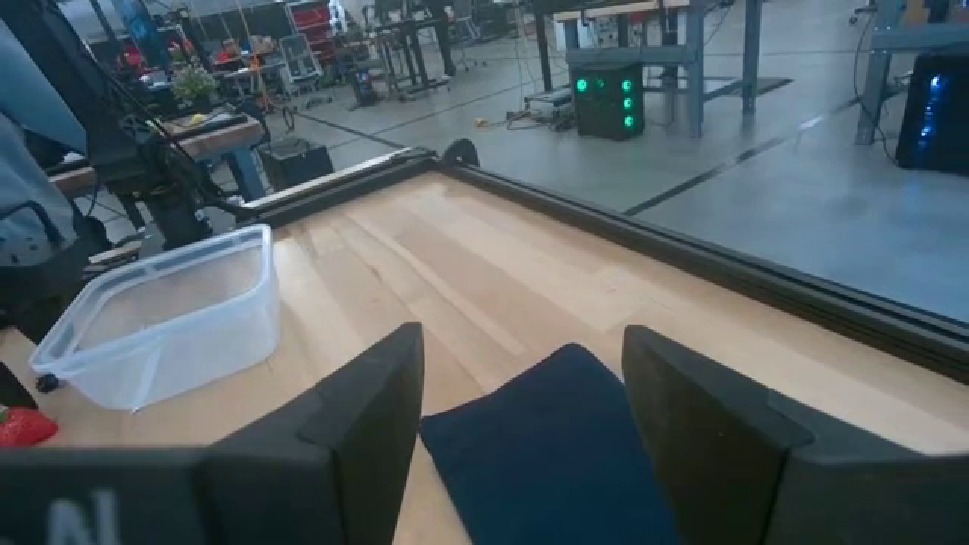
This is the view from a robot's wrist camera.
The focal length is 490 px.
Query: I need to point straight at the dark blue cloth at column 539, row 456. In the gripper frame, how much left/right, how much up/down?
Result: right 1.6cm, down 11.4cm
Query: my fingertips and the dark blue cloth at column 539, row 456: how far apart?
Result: ~15.1cm
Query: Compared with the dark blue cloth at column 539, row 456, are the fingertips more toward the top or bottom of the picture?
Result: top
